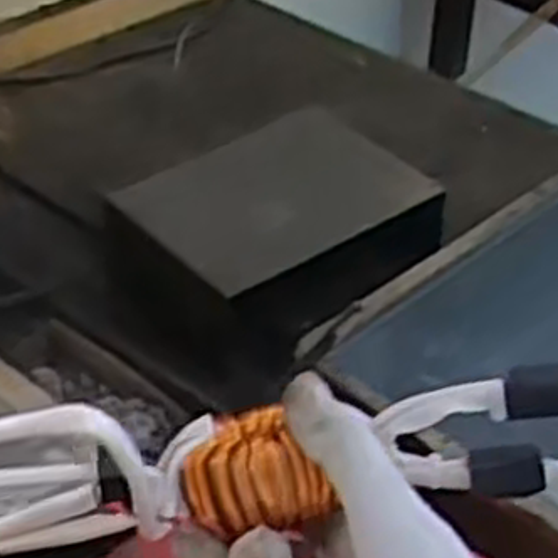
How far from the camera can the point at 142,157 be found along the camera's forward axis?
1089mm

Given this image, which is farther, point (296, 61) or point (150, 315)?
point (296, 61)

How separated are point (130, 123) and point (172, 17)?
243 mm

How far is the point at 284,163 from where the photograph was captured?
3.067 feet

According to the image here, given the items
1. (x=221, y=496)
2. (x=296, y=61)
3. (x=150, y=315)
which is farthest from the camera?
(x=296, y=61)

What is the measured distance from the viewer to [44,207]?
99.7cm

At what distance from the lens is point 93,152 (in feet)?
3.583

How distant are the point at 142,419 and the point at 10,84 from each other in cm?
59.7

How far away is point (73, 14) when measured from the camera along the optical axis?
1274mm

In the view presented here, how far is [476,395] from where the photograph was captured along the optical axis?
1.653 feet

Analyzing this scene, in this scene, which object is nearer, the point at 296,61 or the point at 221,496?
the point at 221,496

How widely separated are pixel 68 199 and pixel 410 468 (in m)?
0.567

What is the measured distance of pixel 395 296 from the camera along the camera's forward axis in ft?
2.702

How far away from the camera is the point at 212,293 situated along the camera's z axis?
2.739 ft

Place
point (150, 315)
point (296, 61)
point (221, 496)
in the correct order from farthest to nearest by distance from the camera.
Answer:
point (296, 61)
point (150, 315)
point (221, 496)

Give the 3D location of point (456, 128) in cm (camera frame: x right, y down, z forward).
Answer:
(16.9, -14.3, 117.4)

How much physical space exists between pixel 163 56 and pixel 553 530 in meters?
0.743

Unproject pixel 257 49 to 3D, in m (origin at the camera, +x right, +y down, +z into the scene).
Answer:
(-0.020, -0.235, 1.288)

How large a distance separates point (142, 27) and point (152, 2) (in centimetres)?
2.8

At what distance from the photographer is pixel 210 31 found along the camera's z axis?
1.317 m

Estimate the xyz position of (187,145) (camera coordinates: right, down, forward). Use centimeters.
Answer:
(-8.0, -11.7, 110.7)

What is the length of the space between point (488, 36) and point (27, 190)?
0.871 meters
